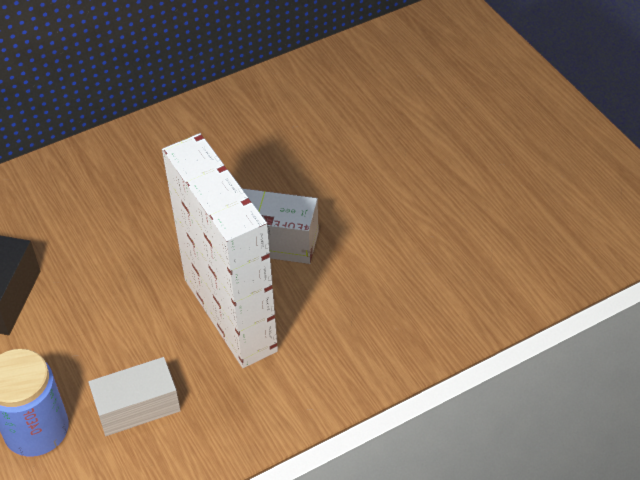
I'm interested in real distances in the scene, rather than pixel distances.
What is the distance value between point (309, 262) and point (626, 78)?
1.828 m

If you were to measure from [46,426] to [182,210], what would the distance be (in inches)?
13.01

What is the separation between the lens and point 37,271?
5.744ft

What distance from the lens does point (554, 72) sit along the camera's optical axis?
202.1cm

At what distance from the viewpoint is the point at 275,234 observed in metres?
1.724

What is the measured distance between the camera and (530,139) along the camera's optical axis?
1920 mm

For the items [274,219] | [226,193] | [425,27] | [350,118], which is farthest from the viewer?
[425,27]

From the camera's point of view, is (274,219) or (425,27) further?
(425,27)

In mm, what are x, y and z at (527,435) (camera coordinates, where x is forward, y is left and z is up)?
(1339, -235, -221)

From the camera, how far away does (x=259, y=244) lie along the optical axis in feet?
4.829

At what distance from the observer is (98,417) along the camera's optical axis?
1.599m

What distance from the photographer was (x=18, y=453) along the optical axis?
1556mm

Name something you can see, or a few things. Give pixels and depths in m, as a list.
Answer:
- jar [30, 404]: 1.476 m
- block [134, 396]: 1.558 m

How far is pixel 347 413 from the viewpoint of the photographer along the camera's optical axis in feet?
5.233

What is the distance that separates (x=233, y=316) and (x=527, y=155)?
605mm

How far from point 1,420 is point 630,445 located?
80.9cm

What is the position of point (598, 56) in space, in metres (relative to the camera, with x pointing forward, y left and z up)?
(3.355, -0.790, 0.520)

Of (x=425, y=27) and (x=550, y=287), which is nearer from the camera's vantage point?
(x=550, y=287)
